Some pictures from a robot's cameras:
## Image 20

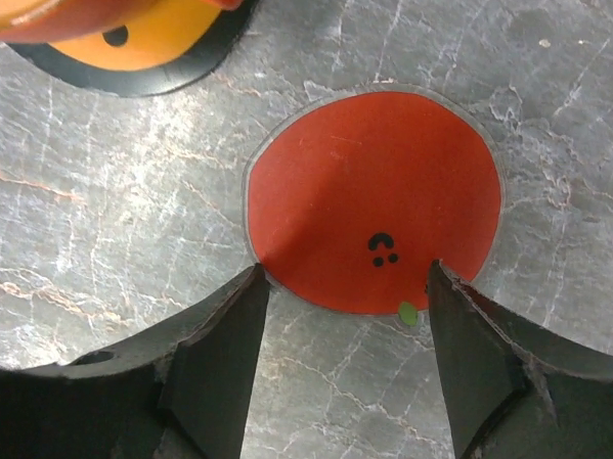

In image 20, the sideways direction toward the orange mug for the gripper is left.
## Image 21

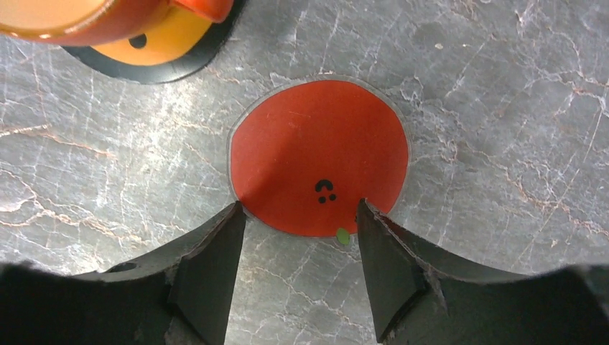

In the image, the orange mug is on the left.
